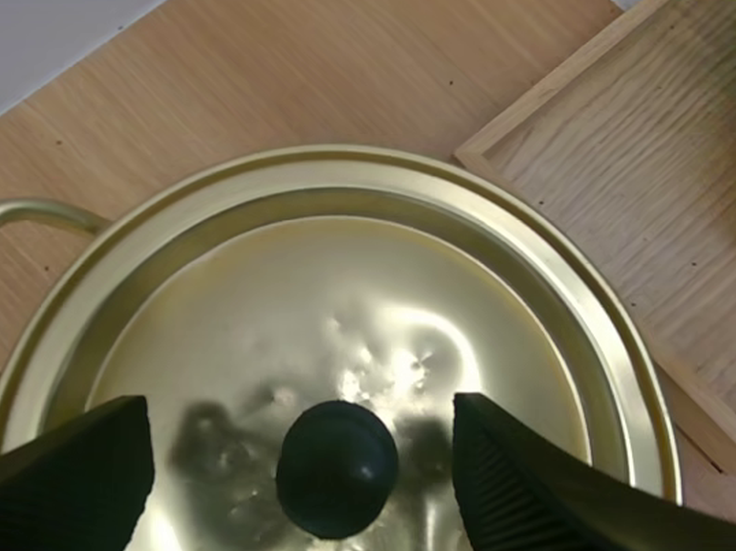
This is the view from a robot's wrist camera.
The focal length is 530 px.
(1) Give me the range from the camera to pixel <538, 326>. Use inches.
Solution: It's 6 in away.
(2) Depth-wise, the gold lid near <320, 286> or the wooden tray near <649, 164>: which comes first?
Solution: The gold lid is closer to the camera.
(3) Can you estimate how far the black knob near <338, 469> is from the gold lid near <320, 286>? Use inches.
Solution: About 2 in, straight-line.
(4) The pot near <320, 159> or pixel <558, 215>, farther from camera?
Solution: It would be pixel <558, 215>.
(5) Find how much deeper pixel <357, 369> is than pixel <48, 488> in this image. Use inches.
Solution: 2 in farther.
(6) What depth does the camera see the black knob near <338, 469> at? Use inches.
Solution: The black knob near <338, 469> sits about 4 in away.
